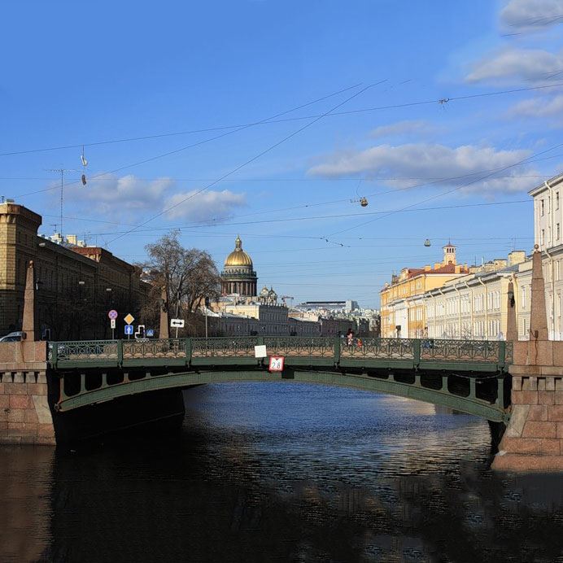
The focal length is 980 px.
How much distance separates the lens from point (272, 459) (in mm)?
36750

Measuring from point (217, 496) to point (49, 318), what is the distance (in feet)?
165

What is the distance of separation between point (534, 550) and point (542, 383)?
980cm

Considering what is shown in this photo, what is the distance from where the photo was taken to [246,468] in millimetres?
34656

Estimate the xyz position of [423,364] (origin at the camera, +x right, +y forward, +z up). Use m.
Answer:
(4.88, 33.66, -2.84)

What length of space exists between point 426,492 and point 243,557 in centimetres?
895

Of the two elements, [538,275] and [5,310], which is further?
[5,310]

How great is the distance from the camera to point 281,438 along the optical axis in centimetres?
4347

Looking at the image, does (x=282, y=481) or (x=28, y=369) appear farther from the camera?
(x=28, y=369)

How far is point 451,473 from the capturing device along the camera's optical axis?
3316 cm

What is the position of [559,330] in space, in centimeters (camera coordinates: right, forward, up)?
(1850, 6525, -328)

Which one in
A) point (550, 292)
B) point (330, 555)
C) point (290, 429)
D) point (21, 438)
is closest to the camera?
point (330, 555)

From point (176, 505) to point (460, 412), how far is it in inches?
1191

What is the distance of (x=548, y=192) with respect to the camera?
68.0m

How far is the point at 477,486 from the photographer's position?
99.1 feet

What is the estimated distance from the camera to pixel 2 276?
69750 mm

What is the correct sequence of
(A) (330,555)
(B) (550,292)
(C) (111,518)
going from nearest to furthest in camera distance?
(A) (330,555) → (C) (111,518) → (B) (550,292)

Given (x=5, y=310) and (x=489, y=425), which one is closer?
(x=489, y=425)

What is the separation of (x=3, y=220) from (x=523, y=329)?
40496 mm

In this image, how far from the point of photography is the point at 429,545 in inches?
927

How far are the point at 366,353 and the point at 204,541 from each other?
1244cm

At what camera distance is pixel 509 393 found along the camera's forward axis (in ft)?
112

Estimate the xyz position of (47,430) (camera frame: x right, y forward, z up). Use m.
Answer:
(-9.05, 37.91, -5.77)
